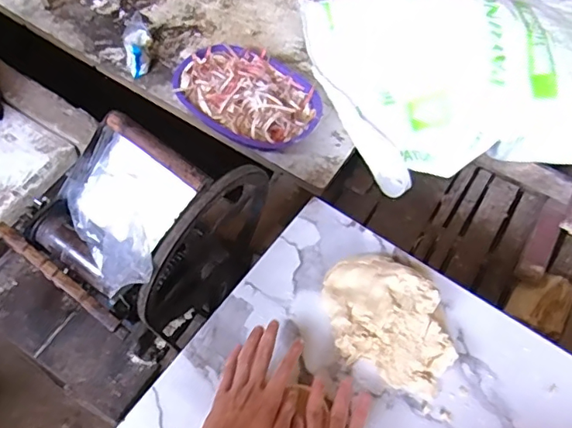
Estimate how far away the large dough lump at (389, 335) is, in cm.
67.2
